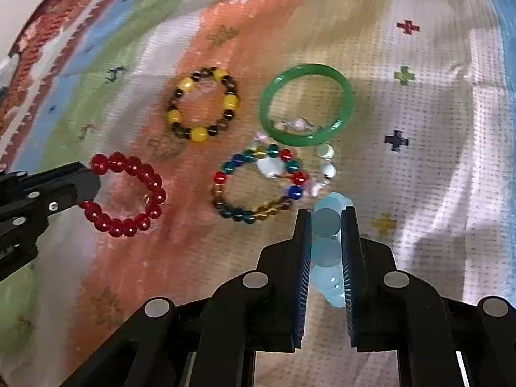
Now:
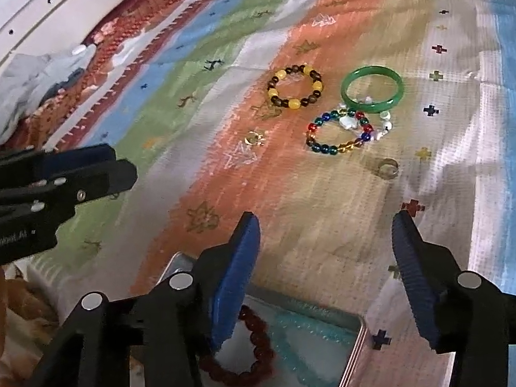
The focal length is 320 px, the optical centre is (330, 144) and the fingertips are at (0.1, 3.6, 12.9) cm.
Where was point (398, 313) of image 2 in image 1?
out of view
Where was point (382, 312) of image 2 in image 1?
out of view
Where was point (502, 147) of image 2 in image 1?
[507, 197]
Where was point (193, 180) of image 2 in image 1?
[93, 255]
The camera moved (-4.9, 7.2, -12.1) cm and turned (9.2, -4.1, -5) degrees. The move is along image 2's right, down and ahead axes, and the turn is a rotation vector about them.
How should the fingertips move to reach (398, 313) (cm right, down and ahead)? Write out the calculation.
Match in image 1: out of view, so can't triangulate
Depth ≈ 20.7 cm
Right of the camera ≈ 4.9 cm
Down from the camera ≈ 12.3 cm
From the fingertips = (right, down, depth) - fingertips = (4.9, 12.3, 20.7) - (0.1, 3.6, 12.9) = (4.8, 8.7, 7.8) cm
Is that point where the fingertips would close? no
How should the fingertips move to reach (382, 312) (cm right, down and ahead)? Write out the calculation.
Match in image 1: out of view, so can't triangulate
Depth ≈ 21.0 cm
Right of the camera ≈ 3.8 cm
Down from the camera ≈ 12.4 cm
From the fingertips = (right, down, depth) - fingertips = (3.8, 12.4, 21.0) - (0.1, 3.6, 12.9) = (3.7, 8.8, 8.1) cm
Is that point where the fingertips would close? no
